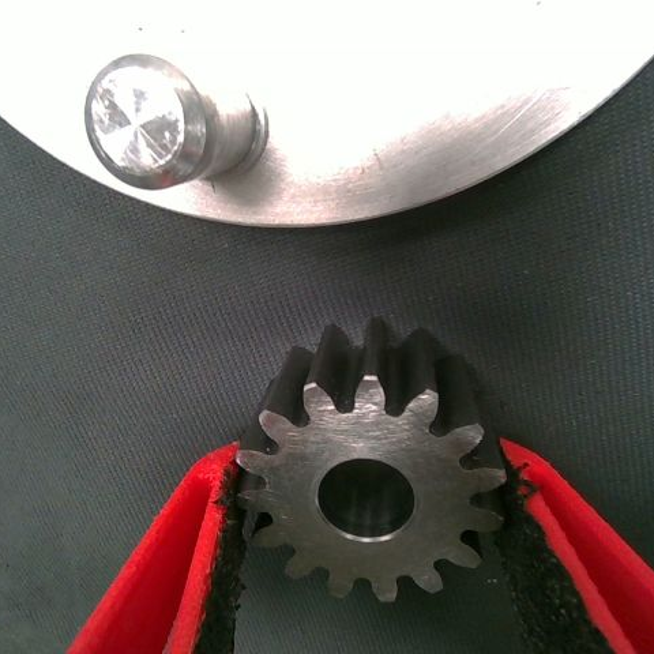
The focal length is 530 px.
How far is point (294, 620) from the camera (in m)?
0.119
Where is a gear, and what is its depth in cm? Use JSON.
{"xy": [368, 497], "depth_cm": 8.7}
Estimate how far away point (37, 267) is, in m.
0.099
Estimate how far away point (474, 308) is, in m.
0.090
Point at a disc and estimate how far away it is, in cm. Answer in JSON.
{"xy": [424, 94], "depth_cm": 7.4}
